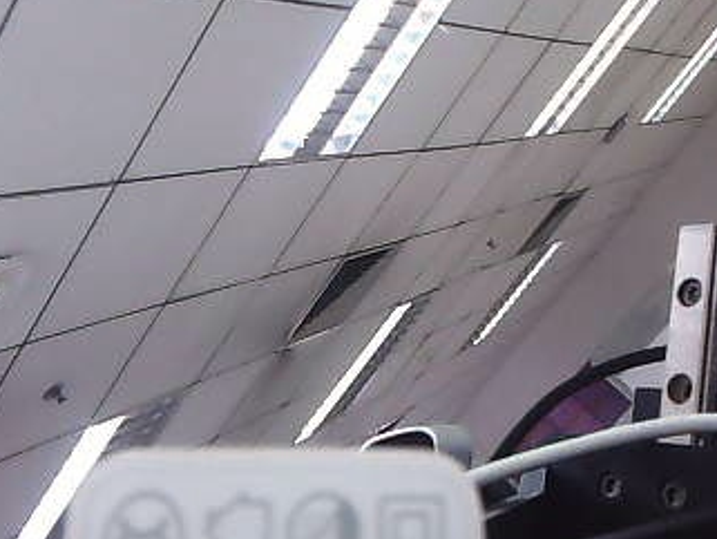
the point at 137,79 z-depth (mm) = 2360
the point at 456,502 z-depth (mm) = 79
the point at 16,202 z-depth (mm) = 2368
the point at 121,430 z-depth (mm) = 3851
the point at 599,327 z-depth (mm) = 6542
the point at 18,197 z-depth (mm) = 2359
